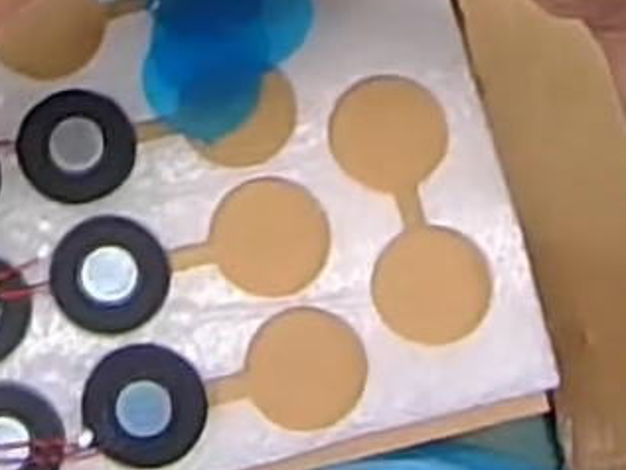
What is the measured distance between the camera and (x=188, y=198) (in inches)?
14.17

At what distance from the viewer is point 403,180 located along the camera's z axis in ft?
1.211

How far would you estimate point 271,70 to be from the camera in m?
0.369

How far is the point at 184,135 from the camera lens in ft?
1.186

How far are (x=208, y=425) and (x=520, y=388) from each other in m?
0.090

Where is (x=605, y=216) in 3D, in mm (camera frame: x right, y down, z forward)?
(107, -7, 476)

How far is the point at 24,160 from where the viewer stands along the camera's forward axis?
0.356 m

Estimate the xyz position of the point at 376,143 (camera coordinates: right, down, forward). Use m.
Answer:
(0.018, -0.027, 0.370)

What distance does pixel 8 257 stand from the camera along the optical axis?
34.9cm

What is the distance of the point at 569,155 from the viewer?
477 mm

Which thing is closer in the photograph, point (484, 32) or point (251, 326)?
point (251, 326)

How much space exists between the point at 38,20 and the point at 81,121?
34mm

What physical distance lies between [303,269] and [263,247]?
0.043 ft

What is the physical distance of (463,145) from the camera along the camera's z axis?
373 millimetres

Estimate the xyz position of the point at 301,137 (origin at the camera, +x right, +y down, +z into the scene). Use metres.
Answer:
(-0.004, -0.029, 0.367)

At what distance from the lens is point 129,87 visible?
36.4cm

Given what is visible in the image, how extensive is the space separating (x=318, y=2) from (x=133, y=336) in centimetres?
11.4

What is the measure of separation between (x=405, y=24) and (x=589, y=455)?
183 mm

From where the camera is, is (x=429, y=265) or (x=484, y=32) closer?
(x=429, y=265)

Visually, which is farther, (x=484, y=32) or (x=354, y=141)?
(x=484, y=32)

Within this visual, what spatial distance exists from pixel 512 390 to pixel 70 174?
142 mm
